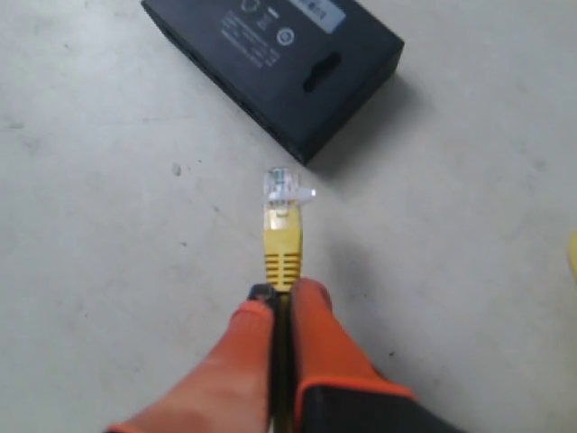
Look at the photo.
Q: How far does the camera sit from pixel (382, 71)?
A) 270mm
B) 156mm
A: B
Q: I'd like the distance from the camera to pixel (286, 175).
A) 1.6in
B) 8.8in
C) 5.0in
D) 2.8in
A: C
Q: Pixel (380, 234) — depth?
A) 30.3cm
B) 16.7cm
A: B
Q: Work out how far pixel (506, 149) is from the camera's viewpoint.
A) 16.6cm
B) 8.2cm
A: A
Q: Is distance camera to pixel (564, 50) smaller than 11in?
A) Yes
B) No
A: A
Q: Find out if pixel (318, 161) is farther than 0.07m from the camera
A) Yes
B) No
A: A
